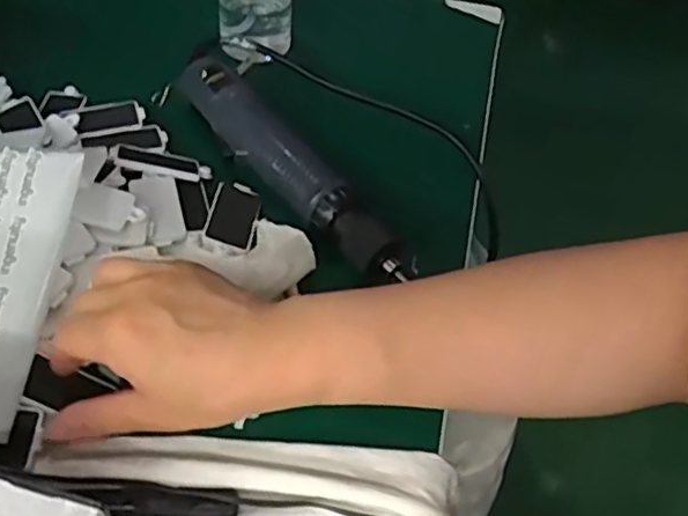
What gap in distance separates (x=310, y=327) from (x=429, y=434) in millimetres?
108

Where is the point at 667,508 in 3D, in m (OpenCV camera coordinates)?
(0.468, 0.363, 1.069)

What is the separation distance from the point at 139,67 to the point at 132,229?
44.5 cm

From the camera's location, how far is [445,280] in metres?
0.37

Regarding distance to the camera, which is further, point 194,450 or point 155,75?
point 155,75

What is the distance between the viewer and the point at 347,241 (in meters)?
0.46

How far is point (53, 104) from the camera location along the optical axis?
0.55m

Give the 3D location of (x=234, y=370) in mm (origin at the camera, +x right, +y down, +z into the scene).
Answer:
(-52, 53, 334)

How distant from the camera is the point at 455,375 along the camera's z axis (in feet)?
1.15

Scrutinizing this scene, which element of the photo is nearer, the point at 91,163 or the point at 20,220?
the point at 20,220

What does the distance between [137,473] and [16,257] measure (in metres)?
0.13

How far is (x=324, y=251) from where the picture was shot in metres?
0.47

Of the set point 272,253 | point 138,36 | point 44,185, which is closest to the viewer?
point 44,185

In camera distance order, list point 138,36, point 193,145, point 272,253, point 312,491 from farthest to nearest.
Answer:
point 138,36 → point 193,145 → point 272,253 → point 312,491

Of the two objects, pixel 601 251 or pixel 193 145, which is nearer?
pixel 601 251

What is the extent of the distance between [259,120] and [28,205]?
175 mm

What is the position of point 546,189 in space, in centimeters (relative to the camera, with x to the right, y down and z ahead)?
(51.7, -17.6, 186.9)

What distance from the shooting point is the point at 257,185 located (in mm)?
496

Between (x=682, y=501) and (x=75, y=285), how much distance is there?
3.206 ft

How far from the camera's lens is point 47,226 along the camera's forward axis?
38.8 cm

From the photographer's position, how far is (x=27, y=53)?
80.8 centimetres

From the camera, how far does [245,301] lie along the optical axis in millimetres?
354
